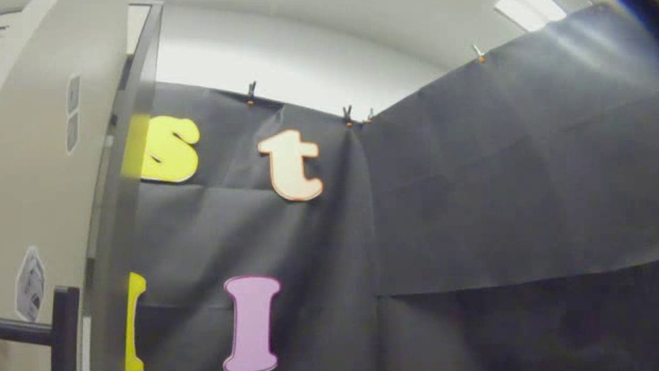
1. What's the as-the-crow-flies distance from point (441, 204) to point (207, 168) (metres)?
Around 0.677 m
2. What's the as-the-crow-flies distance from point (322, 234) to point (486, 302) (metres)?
Around 0.522 m
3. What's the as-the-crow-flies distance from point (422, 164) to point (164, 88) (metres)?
Around 0.865 m
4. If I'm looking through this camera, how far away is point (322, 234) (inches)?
Around 39.6 in
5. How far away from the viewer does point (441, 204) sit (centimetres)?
Around 93.3 cm
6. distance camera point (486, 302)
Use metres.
Around 0.754 m
